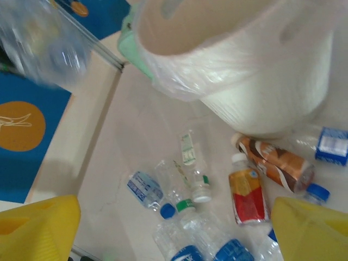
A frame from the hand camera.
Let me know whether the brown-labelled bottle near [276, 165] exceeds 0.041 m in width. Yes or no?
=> yes
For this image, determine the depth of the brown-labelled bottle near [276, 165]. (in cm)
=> 35.7
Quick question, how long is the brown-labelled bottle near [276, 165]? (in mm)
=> 162
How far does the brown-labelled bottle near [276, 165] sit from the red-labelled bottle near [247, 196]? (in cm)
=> 7.3
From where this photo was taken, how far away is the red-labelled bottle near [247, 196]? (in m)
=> 0.365
